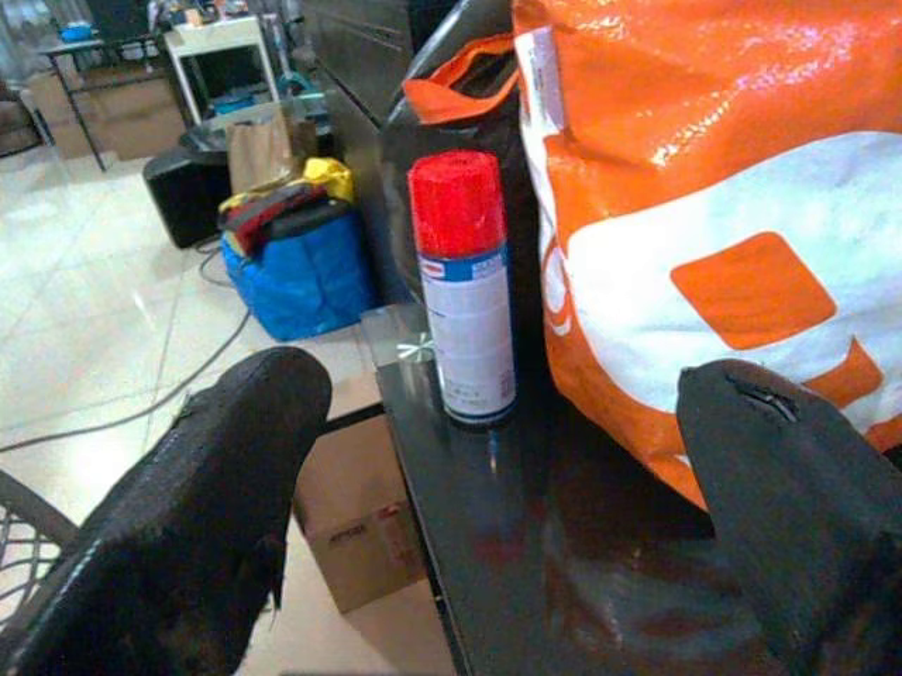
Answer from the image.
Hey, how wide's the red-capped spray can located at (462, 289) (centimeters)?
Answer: 5.7 centimeters
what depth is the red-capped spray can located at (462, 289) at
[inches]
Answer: 14.7 inches
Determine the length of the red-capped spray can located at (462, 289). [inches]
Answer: 7.8 inches
